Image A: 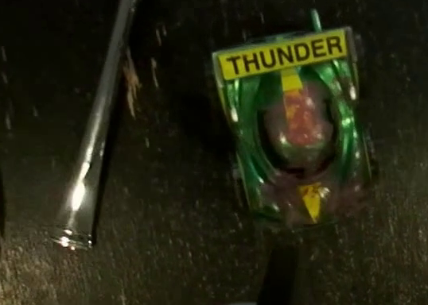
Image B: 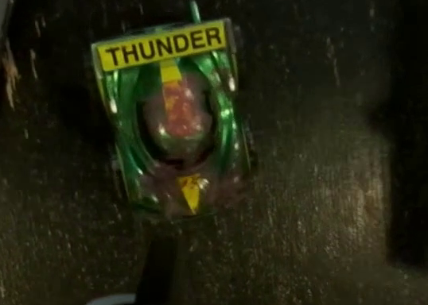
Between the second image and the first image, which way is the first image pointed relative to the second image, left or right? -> left
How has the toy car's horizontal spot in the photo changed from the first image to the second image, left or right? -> left
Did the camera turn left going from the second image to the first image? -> yes
